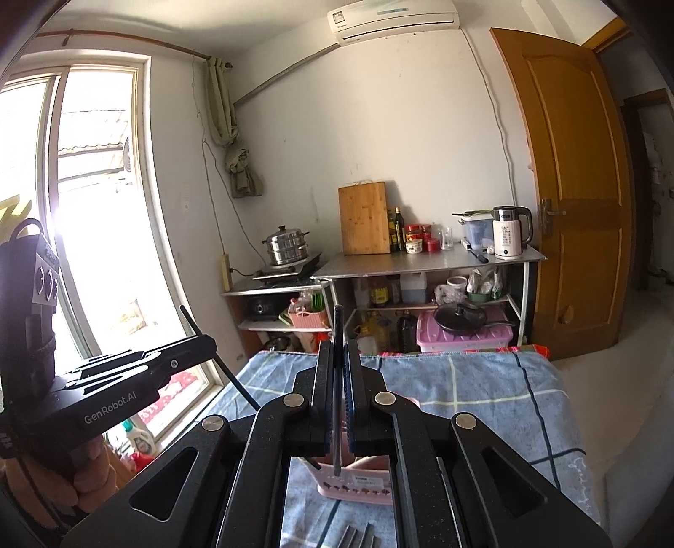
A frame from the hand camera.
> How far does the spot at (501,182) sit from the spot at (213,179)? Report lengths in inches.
72.5 in.
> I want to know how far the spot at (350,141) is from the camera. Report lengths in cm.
148.6 cm.
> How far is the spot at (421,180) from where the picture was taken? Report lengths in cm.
143.7 cm.
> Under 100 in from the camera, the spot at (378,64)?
Yes.
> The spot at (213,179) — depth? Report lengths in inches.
58.6 in.
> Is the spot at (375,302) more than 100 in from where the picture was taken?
No.
